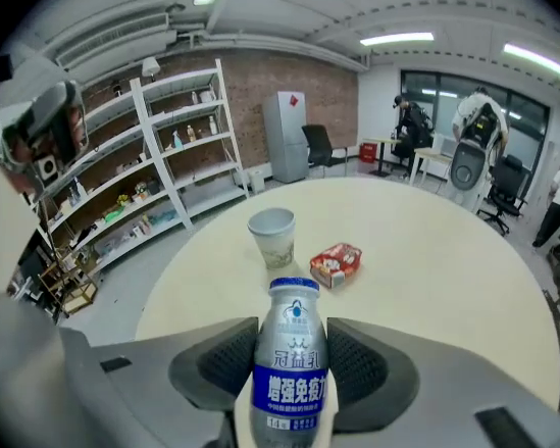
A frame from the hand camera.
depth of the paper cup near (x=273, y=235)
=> approximately 0.24 metres
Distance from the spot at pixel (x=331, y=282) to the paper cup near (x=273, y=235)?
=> approximately 0.12 metres
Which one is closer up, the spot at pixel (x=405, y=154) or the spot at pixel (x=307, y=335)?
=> the spot at pixel (x=307, y=335)
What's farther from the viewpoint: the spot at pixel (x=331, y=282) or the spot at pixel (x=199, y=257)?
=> the spot at pixel (x=199, y=257)
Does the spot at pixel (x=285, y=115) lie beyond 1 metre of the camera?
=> yes
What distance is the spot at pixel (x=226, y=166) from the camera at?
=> approximately 2.17 metres
